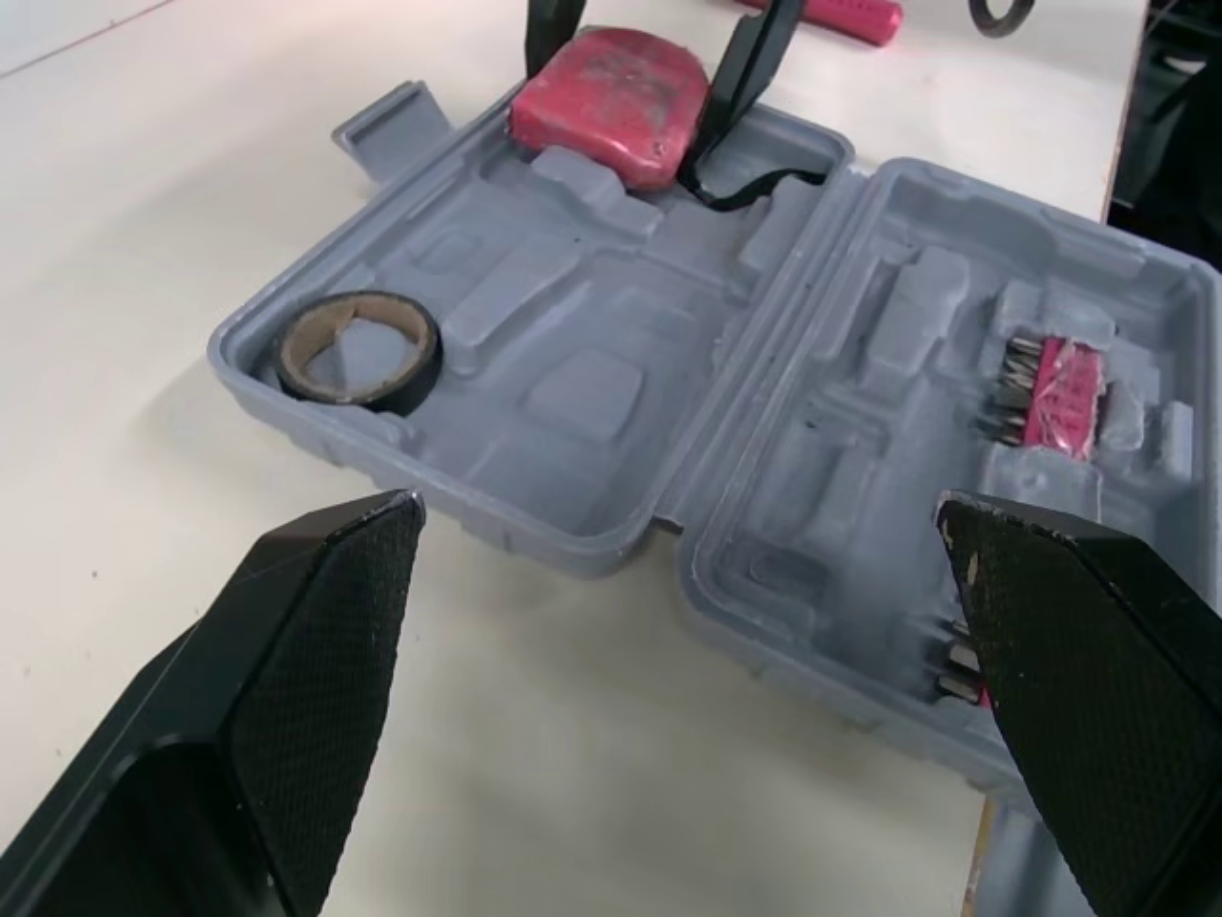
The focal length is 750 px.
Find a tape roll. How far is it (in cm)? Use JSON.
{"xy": [316, 329], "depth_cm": 20.8}
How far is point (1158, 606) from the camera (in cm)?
6.5
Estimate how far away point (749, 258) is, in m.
0.237
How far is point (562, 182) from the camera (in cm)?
25.2
